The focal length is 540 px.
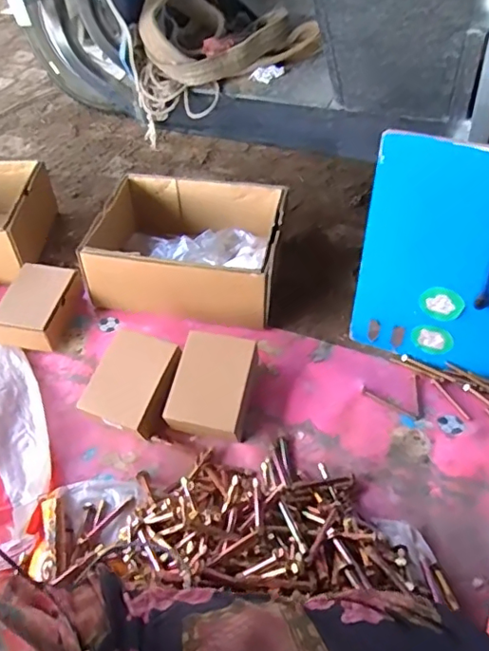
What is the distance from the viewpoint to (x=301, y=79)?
1113mm

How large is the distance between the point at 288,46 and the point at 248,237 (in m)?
0.442

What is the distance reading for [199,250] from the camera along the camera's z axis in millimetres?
1204

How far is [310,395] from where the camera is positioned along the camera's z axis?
1.031 m

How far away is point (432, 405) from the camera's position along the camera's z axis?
101.3cm

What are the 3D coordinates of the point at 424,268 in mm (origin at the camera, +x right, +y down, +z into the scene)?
(311, -105, 963)

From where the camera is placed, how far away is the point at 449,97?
965mm

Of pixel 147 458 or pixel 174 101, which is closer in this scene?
pixel 147 458

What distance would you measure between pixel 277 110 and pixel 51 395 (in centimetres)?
74.1

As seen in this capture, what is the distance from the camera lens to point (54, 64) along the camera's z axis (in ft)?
5.606

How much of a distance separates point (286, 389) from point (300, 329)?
15.1 centimetres

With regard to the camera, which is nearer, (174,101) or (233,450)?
(233,450)

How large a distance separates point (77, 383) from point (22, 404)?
4.45 inches

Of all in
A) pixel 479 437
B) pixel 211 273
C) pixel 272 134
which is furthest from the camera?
pixel 272 134

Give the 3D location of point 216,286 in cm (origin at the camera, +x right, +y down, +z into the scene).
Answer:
(-5.8, -8.3, 107.4)

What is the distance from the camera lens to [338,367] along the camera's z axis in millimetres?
1064

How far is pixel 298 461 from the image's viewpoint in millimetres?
987

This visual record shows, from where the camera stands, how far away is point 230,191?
1226 mm

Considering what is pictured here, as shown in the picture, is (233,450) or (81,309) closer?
(233,450)

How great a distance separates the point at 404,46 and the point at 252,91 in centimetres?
32.7

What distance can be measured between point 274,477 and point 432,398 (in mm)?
330

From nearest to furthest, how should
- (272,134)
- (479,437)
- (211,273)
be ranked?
(479,437), (211,273), (272,134)

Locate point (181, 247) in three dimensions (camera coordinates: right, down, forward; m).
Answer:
(-0.142, -0.178, 1.183)
